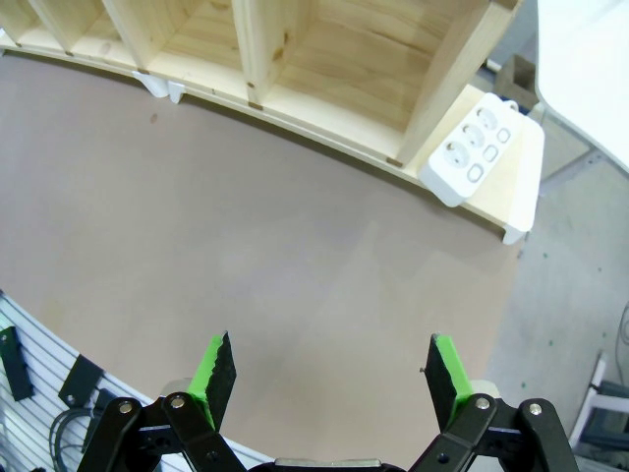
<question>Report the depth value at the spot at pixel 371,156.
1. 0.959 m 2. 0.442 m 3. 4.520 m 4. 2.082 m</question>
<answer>2</answer>
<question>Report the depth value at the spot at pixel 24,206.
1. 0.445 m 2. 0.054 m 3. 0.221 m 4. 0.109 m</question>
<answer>1</answer>
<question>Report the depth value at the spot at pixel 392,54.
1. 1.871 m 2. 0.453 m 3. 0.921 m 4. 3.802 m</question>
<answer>2</answer>
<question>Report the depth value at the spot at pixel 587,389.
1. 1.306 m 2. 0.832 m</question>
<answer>1</answer>
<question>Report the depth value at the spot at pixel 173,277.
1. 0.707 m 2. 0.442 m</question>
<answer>2</answer>
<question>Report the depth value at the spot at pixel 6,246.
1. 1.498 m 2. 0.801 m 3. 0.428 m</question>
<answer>3</answer>
